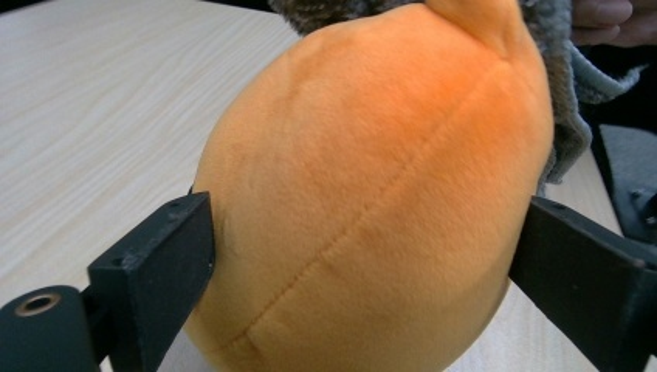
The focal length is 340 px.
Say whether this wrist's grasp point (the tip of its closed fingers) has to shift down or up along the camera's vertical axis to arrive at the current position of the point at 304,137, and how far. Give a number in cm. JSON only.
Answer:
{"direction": "up", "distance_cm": 1.8}

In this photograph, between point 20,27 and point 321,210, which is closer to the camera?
point 321,210

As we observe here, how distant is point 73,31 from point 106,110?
17.8 centimetres

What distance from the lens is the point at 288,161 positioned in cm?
7.4

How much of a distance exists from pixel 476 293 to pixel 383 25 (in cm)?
6.6

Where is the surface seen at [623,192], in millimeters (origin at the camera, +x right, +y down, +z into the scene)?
(1027, 23, 1162)

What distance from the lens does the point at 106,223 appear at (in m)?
0.177

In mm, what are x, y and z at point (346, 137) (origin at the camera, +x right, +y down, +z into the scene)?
(4, -10, 71)

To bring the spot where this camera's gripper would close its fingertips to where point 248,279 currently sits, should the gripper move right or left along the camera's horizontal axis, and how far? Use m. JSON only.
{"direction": "left", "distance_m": 0.029}

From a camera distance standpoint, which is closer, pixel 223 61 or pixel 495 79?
pixel 495 79

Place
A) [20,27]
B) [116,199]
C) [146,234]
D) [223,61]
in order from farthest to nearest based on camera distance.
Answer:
[20,27] > [223,61] > [116,199] > [146,234]

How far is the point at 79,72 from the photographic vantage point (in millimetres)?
292

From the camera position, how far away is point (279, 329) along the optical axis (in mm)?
77

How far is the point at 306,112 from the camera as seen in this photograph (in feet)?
0.246

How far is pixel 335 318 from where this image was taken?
0.074 metres

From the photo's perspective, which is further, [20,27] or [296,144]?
[20,27]

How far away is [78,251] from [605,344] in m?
0.203

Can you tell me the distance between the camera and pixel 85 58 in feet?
1.020

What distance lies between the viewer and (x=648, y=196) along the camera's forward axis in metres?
1.153

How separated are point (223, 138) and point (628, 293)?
92mm

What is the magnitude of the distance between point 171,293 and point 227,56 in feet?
1.004

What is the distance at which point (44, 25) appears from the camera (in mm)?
360

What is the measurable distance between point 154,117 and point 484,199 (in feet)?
0.812

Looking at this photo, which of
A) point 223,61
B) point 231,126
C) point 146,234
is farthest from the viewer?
point 223,61

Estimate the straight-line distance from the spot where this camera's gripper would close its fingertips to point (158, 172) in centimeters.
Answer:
14.9

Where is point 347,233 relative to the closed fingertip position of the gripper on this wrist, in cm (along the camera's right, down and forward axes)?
(-0.6, 0.2, -4.3)

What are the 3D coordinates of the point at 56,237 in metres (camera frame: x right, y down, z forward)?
(-0.138, 0.026, 0.170)
